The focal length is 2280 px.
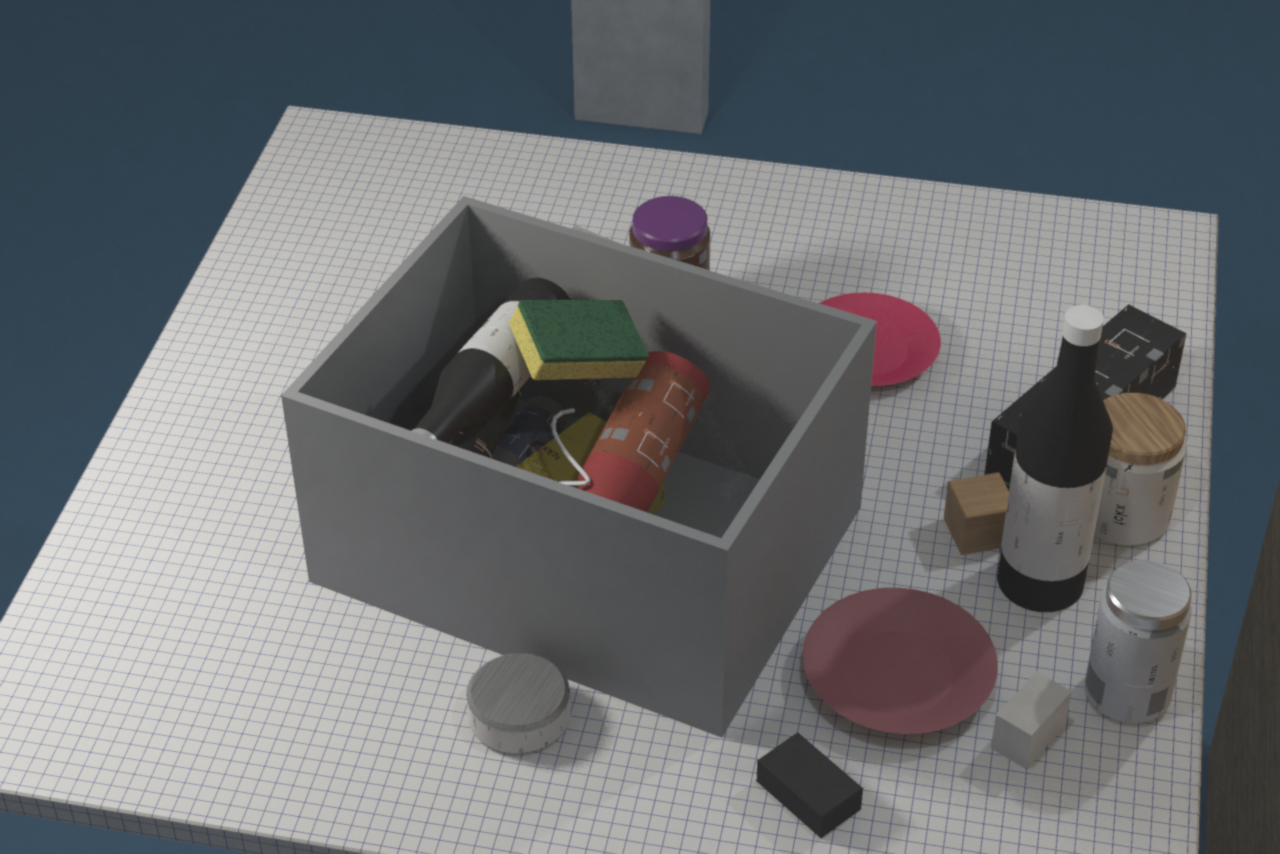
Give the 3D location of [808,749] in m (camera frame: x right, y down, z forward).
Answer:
(0.135, 0.258, 1.823)

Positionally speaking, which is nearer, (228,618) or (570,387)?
(228,618)

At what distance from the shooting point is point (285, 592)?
6.535ft

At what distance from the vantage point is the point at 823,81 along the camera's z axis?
4.10 meters

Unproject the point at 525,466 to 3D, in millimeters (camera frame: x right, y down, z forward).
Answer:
(-101, 35, 2015)

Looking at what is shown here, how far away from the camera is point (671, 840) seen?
1793 mm

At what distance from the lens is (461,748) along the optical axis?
6.110ft

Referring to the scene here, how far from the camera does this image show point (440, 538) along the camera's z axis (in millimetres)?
1874

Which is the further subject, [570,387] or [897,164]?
[897,164]

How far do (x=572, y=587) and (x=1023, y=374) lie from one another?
23.16 inches

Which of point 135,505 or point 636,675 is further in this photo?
point 135,505

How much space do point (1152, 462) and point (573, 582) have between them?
519 millimetres

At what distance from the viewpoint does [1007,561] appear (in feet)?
6.43

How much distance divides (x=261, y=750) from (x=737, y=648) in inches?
15.70

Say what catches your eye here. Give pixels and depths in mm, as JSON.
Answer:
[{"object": "block", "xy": [1030, 719], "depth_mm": 1827}, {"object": "jar", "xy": [1138, 641], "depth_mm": 1806}]

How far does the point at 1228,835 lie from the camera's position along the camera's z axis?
2.64 meters

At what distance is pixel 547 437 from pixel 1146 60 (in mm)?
2391

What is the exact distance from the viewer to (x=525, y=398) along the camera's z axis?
216.8cm
